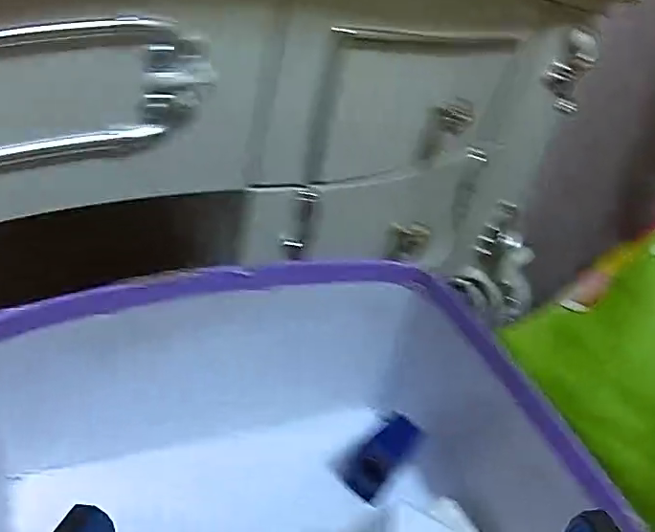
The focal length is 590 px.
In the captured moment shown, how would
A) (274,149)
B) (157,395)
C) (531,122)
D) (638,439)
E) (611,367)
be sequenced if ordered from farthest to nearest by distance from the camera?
(531,122)
(274,149)
(157,395)
(611,367)
(638,439)

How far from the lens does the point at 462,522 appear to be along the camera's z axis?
283mm

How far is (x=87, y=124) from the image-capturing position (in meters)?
0.297

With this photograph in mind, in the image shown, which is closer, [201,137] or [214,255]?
[201,137]

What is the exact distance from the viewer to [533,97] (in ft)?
1.677

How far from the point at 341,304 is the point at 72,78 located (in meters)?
0.188

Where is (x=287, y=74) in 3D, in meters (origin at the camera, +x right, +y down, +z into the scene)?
(-0.023, -0.114, 0.337)

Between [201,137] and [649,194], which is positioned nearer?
[201,137]

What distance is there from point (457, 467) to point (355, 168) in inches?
8.27

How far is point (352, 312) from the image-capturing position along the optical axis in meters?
0.323

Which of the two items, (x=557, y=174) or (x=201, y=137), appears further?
(x=557, y=174)

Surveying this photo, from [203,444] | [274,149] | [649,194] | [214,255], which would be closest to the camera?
[203,444]

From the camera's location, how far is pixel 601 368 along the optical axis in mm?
265

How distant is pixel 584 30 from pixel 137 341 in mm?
465

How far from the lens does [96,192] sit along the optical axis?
324mm

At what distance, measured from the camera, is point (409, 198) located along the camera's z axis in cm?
46.3

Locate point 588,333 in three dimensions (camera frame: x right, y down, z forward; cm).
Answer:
(13.5, 3.2, 28.3)

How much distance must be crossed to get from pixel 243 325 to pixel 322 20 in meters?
0.179

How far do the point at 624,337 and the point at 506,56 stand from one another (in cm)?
27.5

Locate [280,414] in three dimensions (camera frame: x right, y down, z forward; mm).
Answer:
(-28, 88, 342)

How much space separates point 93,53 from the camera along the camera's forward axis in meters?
0.275

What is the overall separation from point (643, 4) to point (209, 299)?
0.645m

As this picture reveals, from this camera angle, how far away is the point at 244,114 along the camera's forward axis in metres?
0.342
